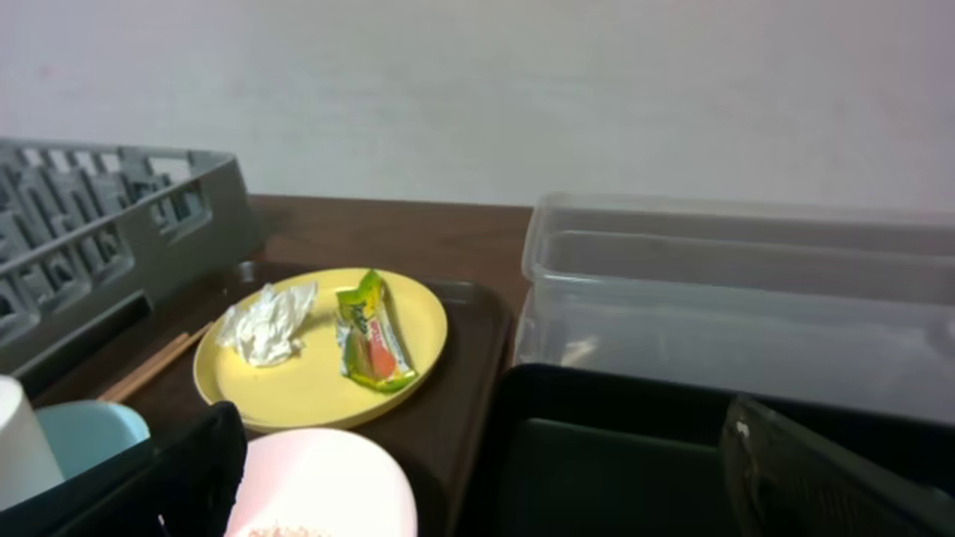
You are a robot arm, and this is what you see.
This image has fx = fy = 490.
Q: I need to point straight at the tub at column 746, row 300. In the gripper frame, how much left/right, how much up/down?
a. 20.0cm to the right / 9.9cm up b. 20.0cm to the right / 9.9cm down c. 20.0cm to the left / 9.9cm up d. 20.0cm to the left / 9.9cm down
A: b.
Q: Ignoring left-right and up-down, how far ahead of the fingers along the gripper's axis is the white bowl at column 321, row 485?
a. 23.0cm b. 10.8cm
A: b.
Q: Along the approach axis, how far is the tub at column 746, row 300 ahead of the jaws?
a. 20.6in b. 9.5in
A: b.
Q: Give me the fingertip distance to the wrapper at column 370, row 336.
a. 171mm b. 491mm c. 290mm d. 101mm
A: c.
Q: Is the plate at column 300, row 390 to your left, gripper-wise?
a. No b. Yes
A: b.
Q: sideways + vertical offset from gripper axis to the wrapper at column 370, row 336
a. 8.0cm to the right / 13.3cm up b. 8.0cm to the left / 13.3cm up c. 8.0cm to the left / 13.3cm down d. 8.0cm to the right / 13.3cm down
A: c.
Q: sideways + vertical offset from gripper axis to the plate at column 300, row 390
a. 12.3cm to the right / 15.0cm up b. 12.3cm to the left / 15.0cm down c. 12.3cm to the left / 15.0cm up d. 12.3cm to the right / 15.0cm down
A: b.
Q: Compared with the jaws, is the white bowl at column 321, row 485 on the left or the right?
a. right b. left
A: b.
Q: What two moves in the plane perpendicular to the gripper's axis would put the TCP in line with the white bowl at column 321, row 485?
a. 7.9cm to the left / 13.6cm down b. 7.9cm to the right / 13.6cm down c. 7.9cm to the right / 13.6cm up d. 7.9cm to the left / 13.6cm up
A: a.
